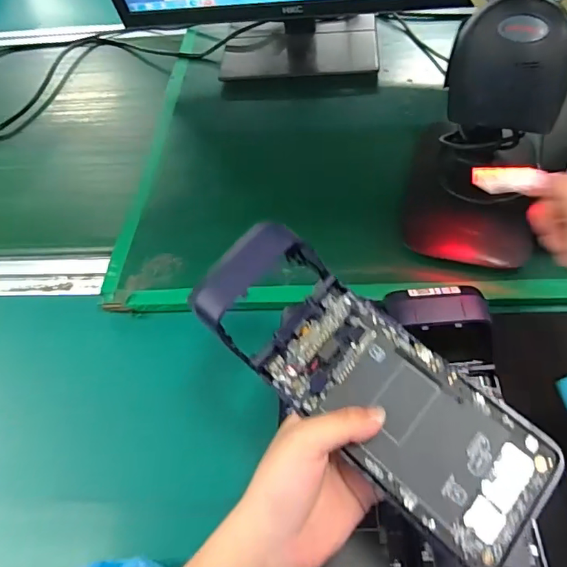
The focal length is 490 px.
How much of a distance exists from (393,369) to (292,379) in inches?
2.43

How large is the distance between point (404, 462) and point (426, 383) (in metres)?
0.044

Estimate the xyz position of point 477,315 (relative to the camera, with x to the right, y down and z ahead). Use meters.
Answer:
(0.148, 0.020, 0.373)

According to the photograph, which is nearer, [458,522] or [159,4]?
[458,522]

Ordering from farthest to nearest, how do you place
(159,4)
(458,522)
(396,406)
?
(159,4)
(396,406)
(458,522)

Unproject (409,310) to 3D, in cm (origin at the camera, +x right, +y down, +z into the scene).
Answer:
(10.0, 1.7, 38.7)

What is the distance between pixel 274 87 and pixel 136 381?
1087 millimetres

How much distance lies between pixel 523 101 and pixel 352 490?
25.3cm

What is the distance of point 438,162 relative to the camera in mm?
474

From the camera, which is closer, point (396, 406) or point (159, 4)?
point (396, 406)

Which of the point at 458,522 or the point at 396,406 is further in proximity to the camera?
the point at 396,406

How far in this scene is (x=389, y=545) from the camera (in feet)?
1.154

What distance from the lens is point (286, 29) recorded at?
0.627 metres

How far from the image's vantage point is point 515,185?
326mm

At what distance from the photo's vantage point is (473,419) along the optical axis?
289 mm

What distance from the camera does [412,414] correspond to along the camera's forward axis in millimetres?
299

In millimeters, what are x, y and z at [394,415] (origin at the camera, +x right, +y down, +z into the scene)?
(67, 72, 302)

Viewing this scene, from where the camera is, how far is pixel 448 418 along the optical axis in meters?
0.293

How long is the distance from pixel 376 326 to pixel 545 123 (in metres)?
0.164

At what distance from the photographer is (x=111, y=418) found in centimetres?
147.0

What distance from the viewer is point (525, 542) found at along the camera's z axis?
0.342 m

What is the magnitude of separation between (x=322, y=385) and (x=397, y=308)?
114 millimetres

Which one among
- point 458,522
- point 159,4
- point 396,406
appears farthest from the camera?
point 159,4
